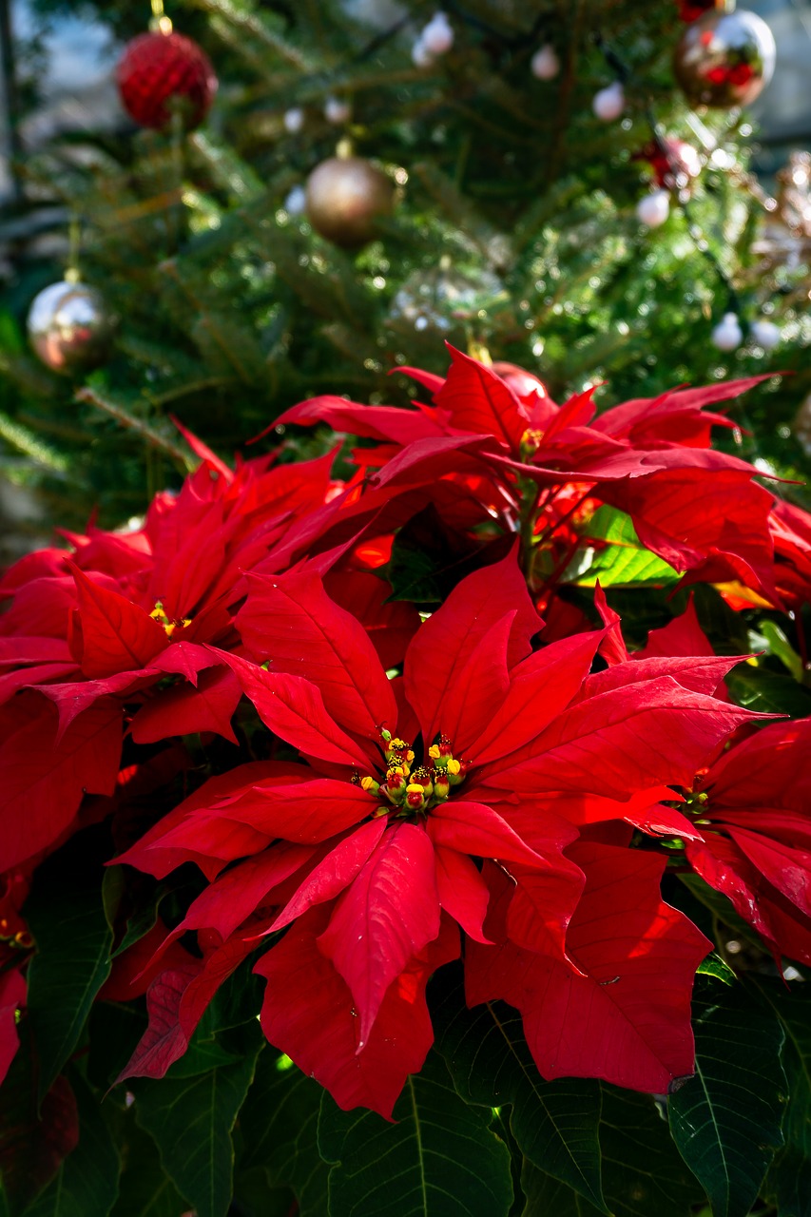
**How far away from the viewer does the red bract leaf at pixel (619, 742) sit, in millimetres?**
about 549 millimetres

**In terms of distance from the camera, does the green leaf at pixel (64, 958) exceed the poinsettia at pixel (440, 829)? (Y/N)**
Y

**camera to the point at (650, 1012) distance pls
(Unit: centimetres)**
about 54.6 centimetres

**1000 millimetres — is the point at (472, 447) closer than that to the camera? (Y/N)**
Y

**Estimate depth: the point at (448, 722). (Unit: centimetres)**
about 60.5 centimetres

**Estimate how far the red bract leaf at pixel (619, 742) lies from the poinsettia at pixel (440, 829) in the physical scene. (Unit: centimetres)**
about 7.0 centimetres

